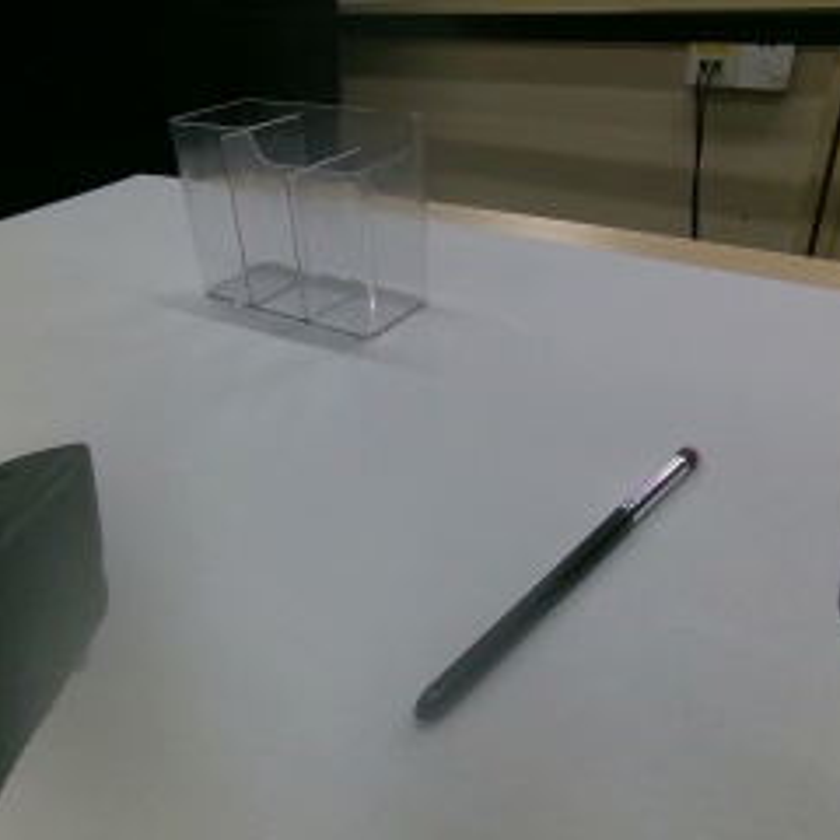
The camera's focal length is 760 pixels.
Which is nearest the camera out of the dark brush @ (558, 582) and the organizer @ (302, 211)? The dark brush is closer.
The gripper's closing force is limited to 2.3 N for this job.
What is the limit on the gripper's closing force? 2.3 N
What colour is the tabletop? White or light grey
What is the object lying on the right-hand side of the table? A slim brush
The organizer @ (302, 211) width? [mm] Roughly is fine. 131 millimeters or so.
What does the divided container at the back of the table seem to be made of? Clear plastic
